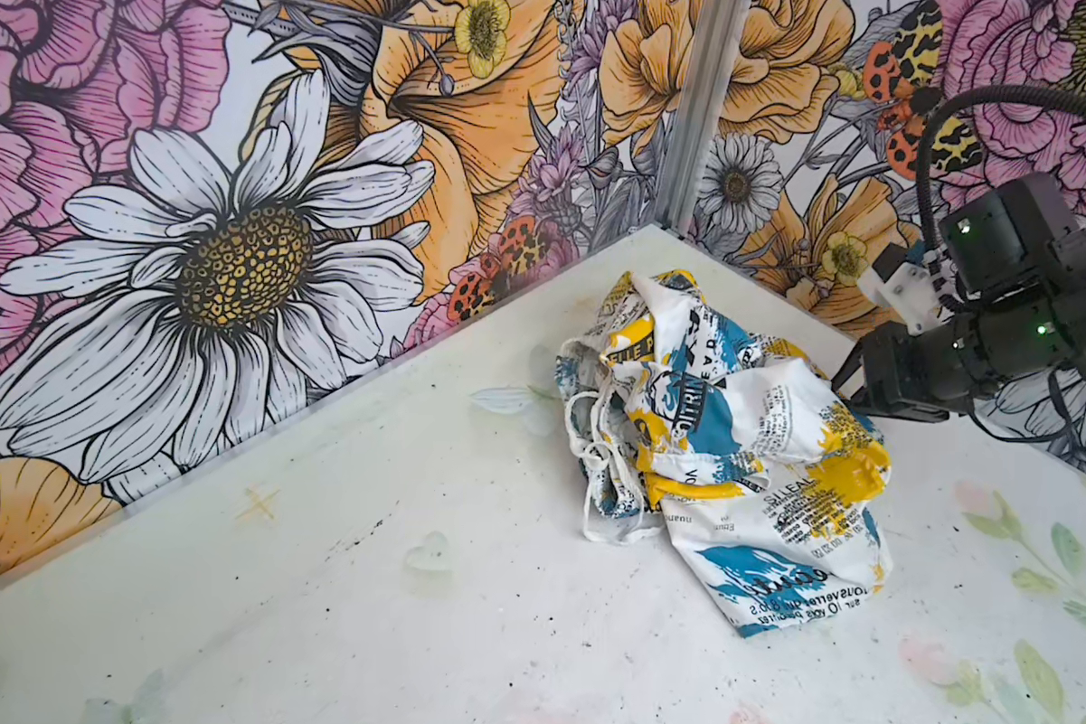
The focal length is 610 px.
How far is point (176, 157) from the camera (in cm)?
37.2
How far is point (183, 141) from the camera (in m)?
0.370
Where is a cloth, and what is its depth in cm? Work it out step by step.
Pixel: (719, 442)
Edges: (560, 351), (885, 574)
Apparent size = √((885 − 560)² + (574 − 351)²) = 394 px
True size ≈ 31.3 cm
Distance from the camera = focal length × true size / apparent size = 610 × 31.3 / 394 = 48.5 cm
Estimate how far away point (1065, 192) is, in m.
0.588
